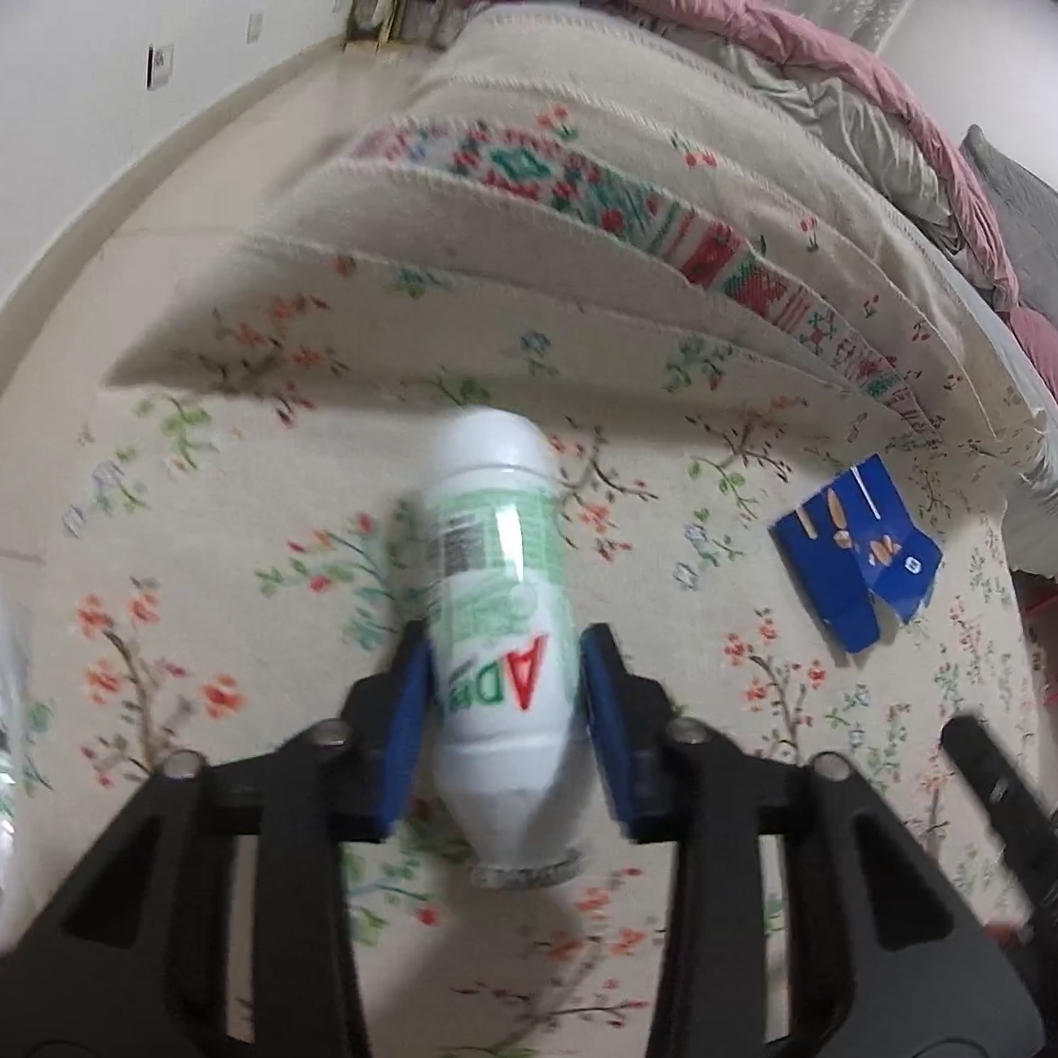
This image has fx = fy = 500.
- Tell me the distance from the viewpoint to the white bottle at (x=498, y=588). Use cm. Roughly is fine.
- approximately 11 cm
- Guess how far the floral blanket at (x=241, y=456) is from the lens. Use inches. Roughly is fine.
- approximately 5 in
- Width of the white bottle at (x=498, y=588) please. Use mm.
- approximately 32 mm
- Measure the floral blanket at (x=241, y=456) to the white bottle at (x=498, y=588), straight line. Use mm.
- approximately 91 mm
